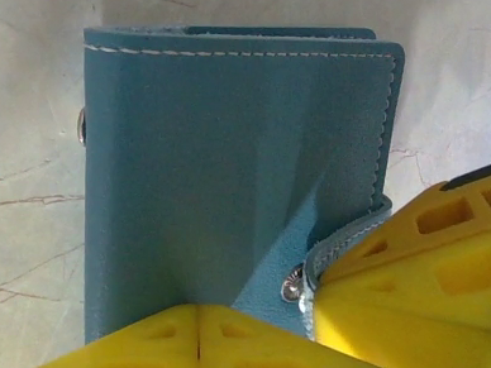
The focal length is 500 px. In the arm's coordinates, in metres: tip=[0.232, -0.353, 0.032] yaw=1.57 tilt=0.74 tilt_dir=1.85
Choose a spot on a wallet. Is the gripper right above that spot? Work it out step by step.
Wallet: at (239, 139)
Where the gripper would land: (153, 301)
Offset right in the picture ≈ 0.008 m
Offset up in the picture ≈ 0.037 m
Picture right, in the arm's axes = (cos(yaw), sin(yaw)) = (cos(1.57), sin(1.57)) = (0.001, 1.000)
Picture up, in the arm's axes = (-sin(yaw), cos(yaw)) = (-1.000, 0.001)
Move = offset right × picture right + offset up × picture up = 0.008 × (0.001, 1.000) + 0.037 × (-1.000, 0.001) = (-0.037, 0.008) m
Goal = tip + move = (0.232, -0.353) + (-0.037, 0.008) = (0.195, -0.345) m
Distance to move = √((-0.037)² + 0.008²) = 0.038 m
Lined up (within 0.02 m)? 0.038 ≥ 0.02, so no
